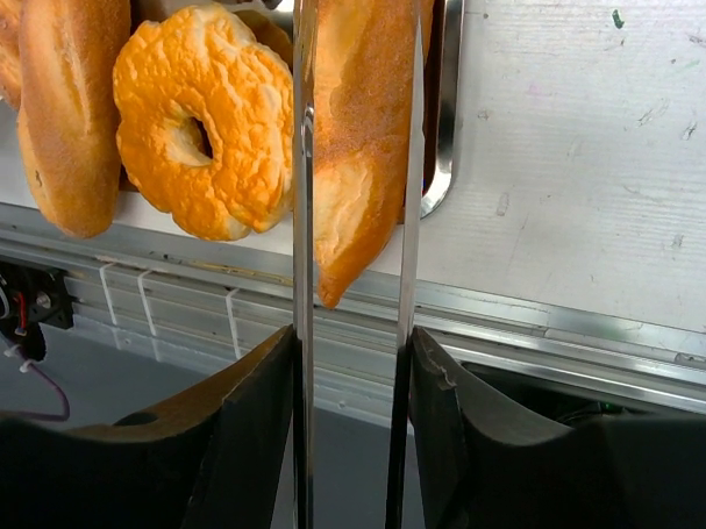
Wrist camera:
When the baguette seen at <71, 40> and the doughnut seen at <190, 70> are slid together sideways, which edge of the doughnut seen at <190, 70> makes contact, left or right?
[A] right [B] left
[B] left
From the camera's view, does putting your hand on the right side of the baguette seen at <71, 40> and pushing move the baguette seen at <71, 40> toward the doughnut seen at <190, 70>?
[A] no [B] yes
[A] no
